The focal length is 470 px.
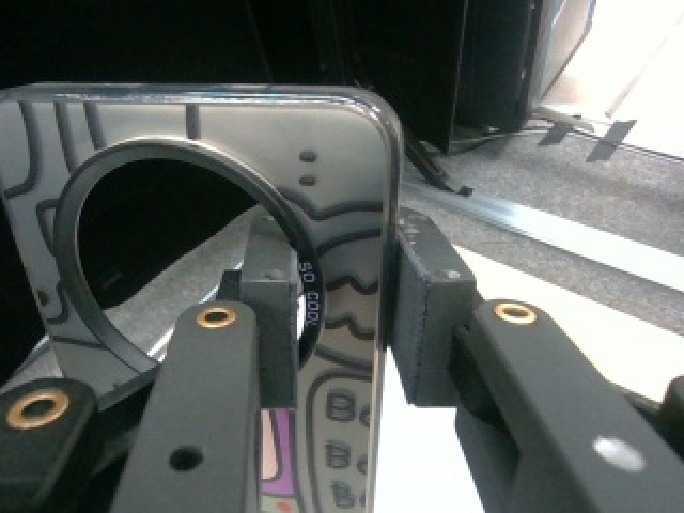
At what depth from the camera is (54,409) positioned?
0.058 m

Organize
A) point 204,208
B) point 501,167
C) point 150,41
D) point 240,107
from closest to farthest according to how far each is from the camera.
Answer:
point 240,107, point 150,41, point 204,208, point 501,167

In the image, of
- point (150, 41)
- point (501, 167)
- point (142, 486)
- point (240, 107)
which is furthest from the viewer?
point (501, 167)

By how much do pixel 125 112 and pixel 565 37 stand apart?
171.3 centimetres

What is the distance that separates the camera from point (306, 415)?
11.4 cm

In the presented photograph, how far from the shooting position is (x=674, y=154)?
4.374 ft

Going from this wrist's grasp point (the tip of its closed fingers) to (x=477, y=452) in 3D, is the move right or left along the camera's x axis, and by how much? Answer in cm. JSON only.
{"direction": "right", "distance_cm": 2.2}

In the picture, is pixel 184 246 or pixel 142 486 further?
pixel 184 246

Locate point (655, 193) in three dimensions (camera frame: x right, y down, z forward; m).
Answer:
(0.802, -0.162, 1.257)

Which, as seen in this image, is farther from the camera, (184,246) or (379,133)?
(184,246)

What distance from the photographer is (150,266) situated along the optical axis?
111.8 centimetres

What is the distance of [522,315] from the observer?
0.256 ft

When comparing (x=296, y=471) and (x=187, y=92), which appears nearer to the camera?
(x=187, y=92)

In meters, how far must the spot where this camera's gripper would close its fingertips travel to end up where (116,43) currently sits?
0.934

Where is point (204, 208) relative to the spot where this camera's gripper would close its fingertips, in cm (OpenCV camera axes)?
(-35.6, -13.0, 106.0)

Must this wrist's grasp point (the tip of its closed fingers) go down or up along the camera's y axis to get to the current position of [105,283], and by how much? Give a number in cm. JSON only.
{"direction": "down", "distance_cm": 5.6}

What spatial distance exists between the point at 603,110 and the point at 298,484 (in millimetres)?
1686

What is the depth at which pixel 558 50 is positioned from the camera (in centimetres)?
149.5

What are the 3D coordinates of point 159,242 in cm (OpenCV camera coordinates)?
(-44.9, -3.4, 110.8)

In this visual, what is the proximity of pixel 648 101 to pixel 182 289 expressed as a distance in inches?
58.93

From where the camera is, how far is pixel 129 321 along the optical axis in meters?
1.125

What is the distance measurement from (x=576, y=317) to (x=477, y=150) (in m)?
1.218

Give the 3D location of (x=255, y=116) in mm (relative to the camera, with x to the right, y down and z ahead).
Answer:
(-16, -26, 86)

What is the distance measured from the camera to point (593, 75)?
1.606 metres

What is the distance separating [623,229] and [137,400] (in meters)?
1.342

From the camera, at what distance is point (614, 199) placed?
126.3 cm

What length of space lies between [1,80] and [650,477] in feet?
3.146
